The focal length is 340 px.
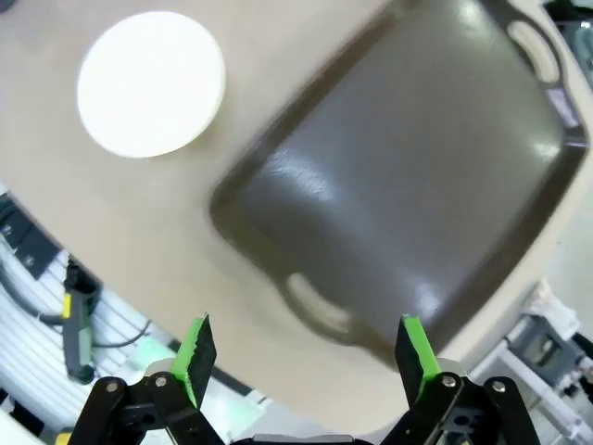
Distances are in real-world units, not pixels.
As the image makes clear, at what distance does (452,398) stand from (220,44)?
29.5cm

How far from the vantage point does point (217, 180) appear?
286 millimetres

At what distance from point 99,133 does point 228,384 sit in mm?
423

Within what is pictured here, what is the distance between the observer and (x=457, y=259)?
33.5 cm

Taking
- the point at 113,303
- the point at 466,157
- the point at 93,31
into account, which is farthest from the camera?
the point at 113,303

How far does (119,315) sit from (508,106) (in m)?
0.596

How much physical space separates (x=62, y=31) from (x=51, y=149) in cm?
12.0

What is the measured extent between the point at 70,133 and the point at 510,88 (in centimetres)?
45.3

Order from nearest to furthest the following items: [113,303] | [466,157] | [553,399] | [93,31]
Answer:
[93,31] < [466,157] < [113,303] < [553,399]

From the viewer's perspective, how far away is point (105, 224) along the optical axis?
0.281 m

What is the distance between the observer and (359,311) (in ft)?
1.096

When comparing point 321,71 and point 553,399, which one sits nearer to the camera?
point 321,71

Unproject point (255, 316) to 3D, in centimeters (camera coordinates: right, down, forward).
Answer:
(-4.5, 8.6, 32.4)

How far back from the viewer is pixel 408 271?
0.329 m

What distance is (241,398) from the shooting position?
50.4 centimetres

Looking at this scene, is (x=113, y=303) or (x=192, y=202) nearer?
(x=192, y=202)

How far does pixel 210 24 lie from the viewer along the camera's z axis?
25.0cm

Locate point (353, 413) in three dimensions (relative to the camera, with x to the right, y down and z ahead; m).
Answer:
(0.066, 0.229, 0.375)

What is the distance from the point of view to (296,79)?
0.897 ft

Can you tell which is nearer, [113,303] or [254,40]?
[254,40]

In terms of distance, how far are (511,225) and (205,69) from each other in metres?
0.352

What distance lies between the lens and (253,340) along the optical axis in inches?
13.02

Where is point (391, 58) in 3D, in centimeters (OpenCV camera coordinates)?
(8.3, -15.8, 27.6)
